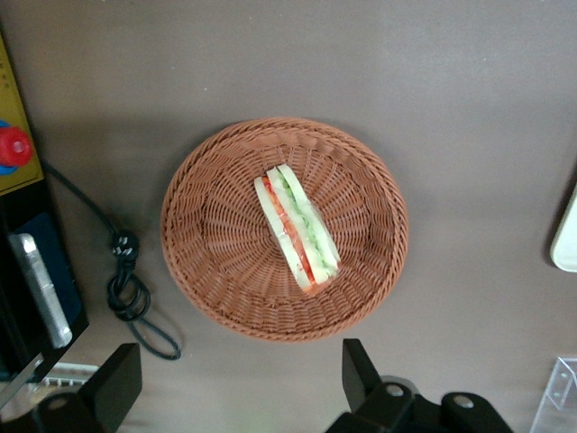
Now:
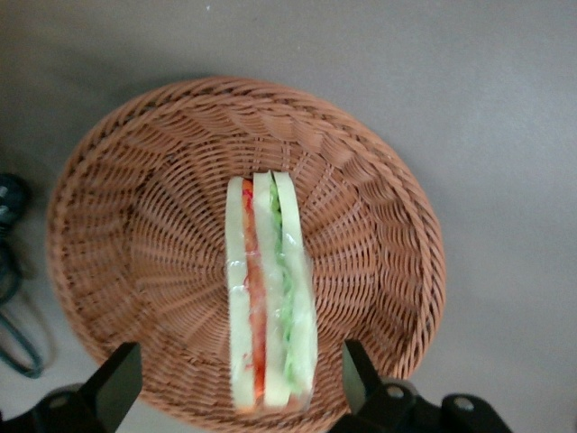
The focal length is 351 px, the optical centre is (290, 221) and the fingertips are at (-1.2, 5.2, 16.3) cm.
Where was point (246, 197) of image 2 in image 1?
[267, 186]
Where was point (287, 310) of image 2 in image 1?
[311, 234]
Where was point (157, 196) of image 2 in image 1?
[215, 208]
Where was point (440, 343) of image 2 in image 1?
[415, 232]
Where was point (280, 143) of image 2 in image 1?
[275, 148]
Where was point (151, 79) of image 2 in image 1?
[187, 141]
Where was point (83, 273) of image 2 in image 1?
[189, 269]
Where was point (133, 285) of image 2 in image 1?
[219, 270]
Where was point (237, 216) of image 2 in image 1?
[266, 198]
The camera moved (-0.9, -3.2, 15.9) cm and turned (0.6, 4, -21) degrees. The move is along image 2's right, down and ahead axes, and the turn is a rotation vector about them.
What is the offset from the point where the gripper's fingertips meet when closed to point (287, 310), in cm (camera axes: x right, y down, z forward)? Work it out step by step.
Match in image 1: (311, 234)
Lens distortion: small
Without the rotation = (311, 234) rotated by (-0.6, -4, 21) degrees = (280, 240)
Shift in y = 240 - 310 = -70 px
Pixels from centre = 240 - 221 = 19 px
Depth = (focal length · move down - pixels from centre · move ahead) / shift = (351 · (-3.2) - 19 · 15.9) / (-70) = (-1123.2 - 302.1) / (-70) = -1425.3 / (-70) = 20.4 cm
Right of the camera = (x - centre x) · depth / focal length = (287 - 290) · 20.4 / 351 = -0.2 cm
Down from the camera = (y - centre y) · depth / focal length = (310 - 221) · 20.4 / 351 = 5.2 cm
From the fingertips = (right, down, depth) - fingertips = (-0.2, 5.2, 20.4) - (-1.2, 5.2, 16.3) = (1.0, 0.0, 4.1) cm
Is that point where the fingertips would close? no
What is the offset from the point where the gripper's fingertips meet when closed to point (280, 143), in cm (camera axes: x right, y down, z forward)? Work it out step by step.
Match in image 1: (275, 148)
Lens distortion: small
Without the rotation = (275, 148) rotated by (-0.6, -4, 21) degrees = (278, 147)
Shift in y = 147 - 143 = 4 px, too small to triangulate
Depth by eye ≈ 25.9 cm
Right of the camera = (x - centre x) · depth / focal length = (280 - 290) · 25.9 / 351 = -0.7 cm
Down from the camera = (y - centre y) · depth / focal length = (143 - 221) · 25.9 / 351 = -5.8 cm
From the fingertips = (right, down, depth) - fingertips = (-0.7, -5.8, 25.9) - (-1.2, 5.2, 16.3) = (0.5, -11.0, 9.6) cm
Is that point where the fingertips would close? no
